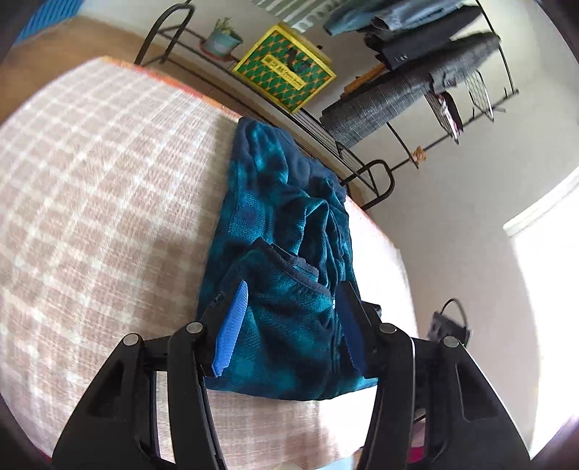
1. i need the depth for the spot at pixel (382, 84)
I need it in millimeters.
685 millimeters, roughly.
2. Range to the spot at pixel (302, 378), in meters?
The camera is 0.205 meters from the spot at pixel (302, 378).
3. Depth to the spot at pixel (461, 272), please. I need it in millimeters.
Close to 1018 millimeters.
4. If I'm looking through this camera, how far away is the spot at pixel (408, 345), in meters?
0.058 meters, roughly.
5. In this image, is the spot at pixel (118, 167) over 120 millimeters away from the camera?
Yes.
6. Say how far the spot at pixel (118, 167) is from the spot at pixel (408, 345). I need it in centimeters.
They're about 32.1 centimeters apart.
